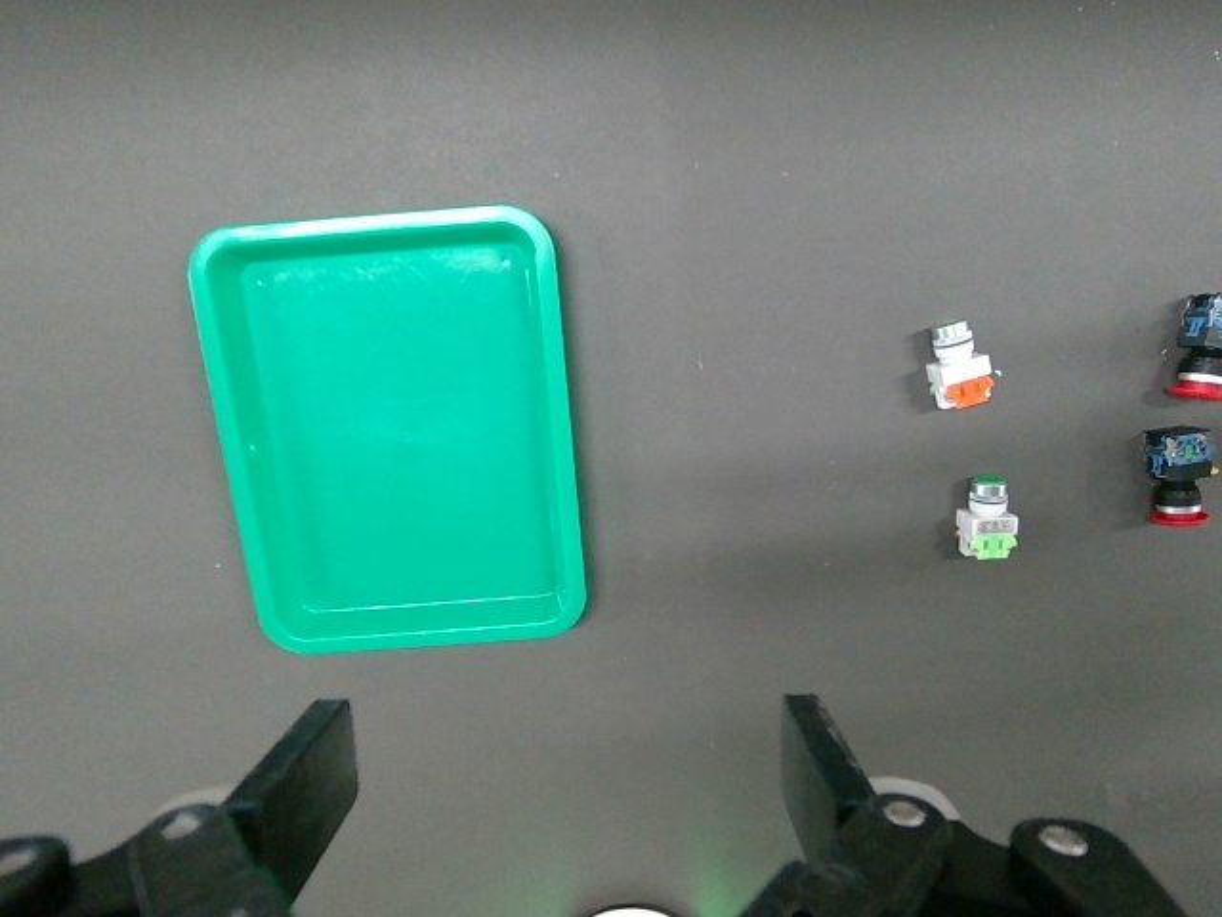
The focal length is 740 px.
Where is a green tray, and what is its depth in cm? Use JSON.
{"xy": [384, 352], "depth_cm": 56.7}
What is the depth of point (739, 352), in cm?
57.1
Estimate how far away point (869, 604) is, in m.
0.62
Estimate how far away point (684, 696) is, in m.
0.64
